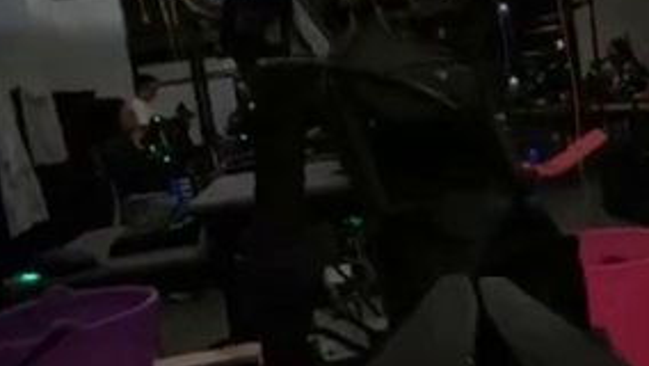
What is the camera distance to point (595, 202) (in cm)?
512.1

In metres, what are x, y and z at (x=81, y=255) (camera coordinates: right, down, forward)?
(-0.417, 0.124, 1.347)

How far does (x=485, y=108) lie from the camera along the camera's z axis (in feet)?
1.22

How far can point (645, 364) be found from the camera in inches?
23.98

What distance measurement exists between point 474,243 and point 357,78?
11.2 centimetres

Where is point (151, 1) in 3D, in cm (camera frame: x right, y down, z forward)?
(-119.1, -127.5, 538.3)

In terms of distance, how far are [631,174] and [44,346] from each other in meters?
4.83

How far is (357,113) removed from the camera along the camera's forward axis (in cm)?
35.6

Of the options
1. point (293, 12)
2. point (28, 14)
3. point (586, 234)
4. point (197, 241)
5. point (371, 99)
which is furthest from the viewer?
point (28, 14)

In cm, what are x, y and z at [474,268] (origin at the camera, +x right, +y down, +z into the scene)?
(6.1, 3.5, 29.9)

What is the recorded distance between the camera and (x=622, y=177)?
4.92 meters

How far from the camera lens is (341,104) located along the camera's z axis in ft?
1.19

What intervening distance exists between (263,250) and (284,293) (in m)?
0.06

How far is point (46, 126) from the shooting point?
5387 millimetres

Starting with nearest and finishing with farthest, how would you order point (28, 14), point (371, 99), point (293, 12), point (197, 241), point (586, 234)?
1. point (371, 99)
2. point (293, 12)
3. point (586, 234)
4. point (197, 241)
5. point (28, 14)

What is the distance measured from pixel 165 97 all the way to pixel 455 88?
16.642 feet

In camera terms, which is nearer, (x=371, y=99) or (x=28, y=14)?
(x=371, y=99)

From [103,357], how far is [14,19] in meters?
5.33

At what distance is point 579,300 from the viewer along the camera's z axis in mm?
305

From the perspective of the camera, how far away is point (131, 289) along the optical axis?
0.71m

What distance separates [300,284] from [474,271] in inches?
18.26

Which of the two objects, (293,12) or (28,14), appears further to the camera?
(28,14)
